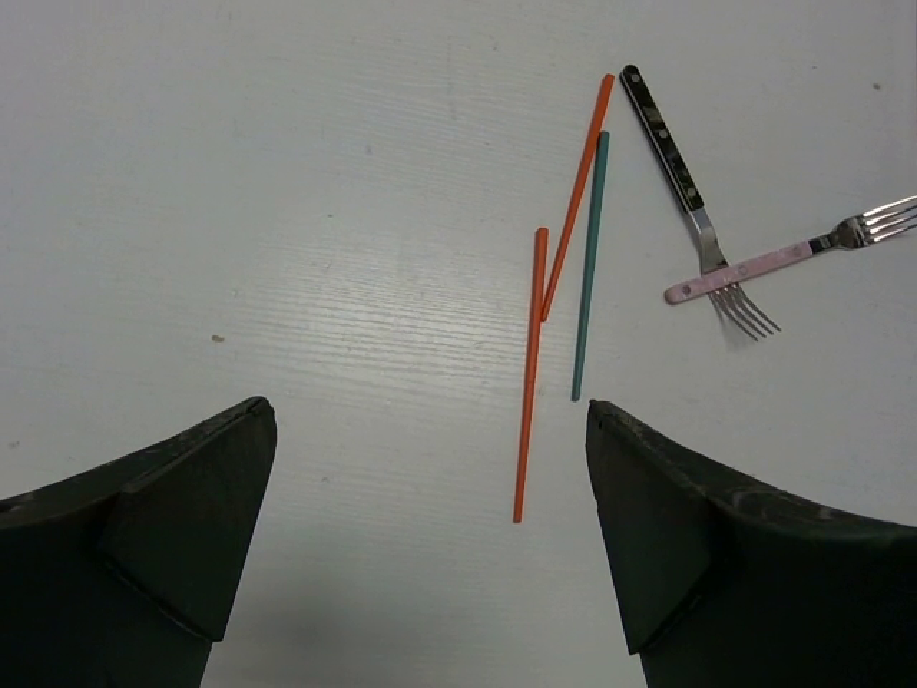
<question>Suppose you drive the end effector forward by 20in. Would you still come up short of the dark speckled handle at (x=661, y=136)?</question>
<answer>no</answer>
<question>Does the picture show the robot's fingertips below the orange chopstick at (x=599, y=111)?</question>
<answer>yes</answer>
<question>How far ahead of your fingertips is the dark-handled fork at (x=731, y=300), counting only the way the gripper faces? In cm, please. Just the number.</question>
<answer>19.1</answer>
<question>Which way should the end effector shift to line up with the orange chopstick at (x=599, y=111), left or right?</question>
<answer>right</answer>
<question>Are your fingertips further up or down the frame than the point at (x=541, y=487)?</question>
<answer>up</answer>
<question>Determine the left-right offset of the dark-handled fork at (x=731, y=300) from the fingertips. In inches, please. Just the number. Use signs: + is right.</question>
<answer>7.9</answer>
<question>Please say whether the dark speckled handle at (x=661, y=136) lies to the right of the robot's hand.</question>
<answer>yes</answer>
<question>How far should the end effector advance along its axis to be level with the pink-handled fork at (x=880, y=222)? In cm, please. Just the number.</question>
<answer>26.0</answer>
